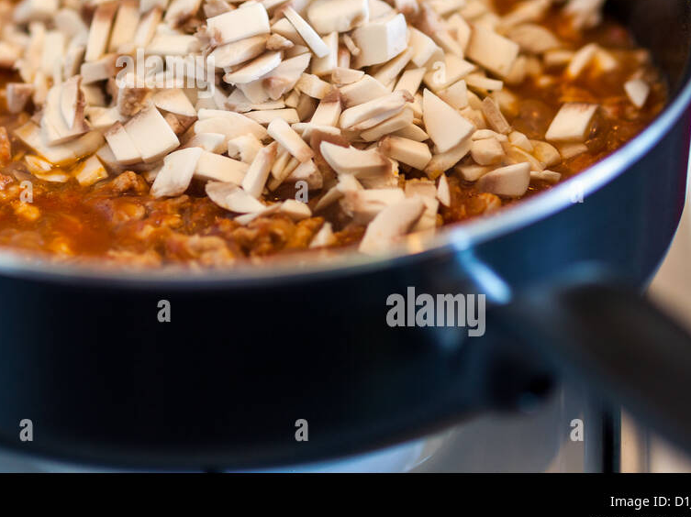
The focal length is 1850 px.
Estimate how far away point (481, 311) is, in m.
0.408
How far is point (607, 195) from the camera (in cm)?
42.4
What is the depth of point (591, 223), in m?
0.424
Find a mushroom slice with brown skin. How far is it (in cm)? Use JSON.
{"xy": [354, 160], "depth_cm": 48.1}
